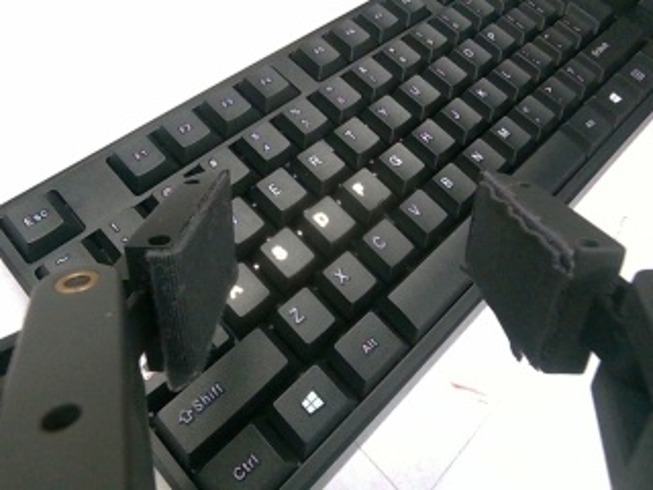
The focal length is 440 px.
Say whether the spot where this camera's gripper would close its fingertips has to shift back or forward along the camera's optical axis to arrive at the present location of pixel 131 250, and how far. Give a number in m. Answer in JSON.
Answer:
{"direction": "back", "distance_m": 0.031}

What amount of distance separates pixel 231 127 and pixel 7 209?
0.253ft

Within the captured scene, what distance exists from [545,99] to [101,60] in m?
0.20

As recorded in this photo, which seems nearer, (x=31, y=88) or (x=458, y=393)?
(x=458, y=393)

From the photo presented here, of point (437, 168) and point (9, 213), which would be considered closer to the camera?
point (9, 213)

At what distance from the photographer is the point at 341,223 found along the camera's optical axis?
14.8cm

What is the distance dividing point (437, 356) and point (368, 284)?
38mm

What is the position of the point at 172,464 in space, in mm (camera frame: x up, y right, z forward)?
(-57, -40, 115)

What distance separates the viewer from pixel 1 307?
14.1cm

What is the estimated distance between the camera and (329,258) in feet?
0.48

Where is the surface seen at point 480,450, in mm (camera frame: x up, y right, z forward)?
(-66, 49, 141)

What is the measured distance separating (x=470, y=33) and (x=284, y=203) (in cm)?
13.0

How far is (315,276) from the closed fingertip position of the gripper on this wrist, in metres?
0.04

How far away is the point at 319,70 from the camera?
0.18 meters

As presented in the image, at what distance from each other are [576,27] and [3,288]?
0.878ft

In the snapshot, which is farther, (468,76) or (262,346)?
(468,76)

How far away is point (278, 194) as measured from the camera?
5.90 inches

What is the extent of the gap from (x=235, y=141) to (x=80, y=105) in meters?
0.07

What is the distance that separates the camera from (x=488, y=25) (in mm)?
213

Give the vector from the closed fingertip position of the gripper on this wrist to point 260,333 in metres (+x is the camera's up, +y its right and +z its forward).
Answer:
(-0.031, -0.023, 0.022)

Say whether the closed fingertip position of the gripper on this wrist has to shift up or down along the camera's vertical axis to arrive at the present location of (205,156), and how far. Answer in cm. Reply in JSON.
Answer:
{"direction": "up", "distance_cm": 2.6}

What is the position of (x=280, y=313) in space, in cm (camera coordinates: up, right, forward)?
(-2.0, -1.4, 13.3)

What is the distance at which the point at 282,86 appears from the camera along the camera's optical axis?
6.74 inches

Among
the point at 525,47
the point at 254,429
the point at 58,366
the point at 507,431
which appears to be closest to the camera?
the point at 58,366

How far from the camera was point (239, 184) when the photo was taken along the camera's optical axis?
0.496ft

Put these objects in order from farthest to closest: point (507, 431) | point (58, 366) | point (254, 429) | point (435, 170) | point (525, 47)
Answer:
point (525, 47)
point (435, 170)
point (507, 431)
point (254, 429)
point (58, 366)

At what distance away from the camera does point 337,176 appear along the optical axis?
0.16 meters
